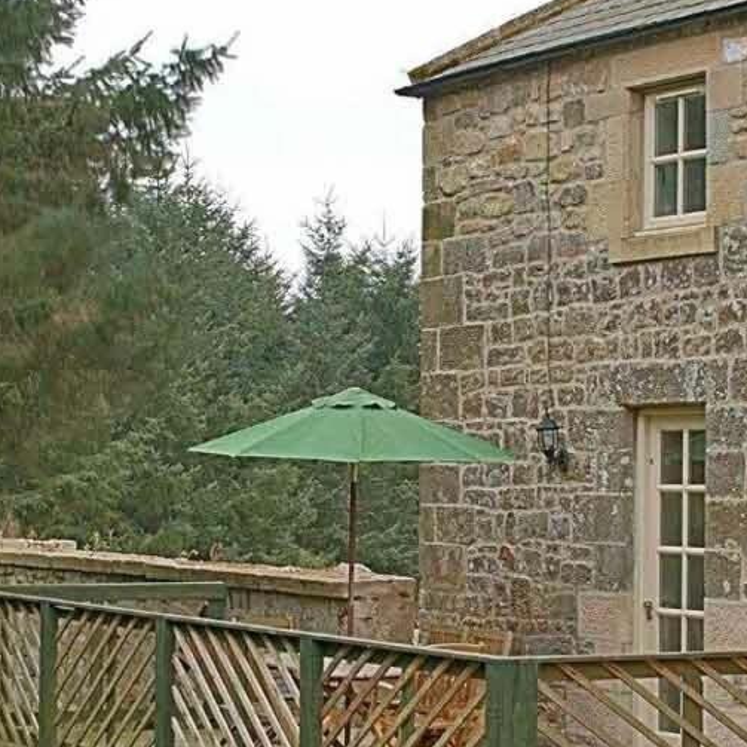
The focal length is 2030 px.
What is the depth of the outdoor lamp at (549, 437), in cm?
1125.8
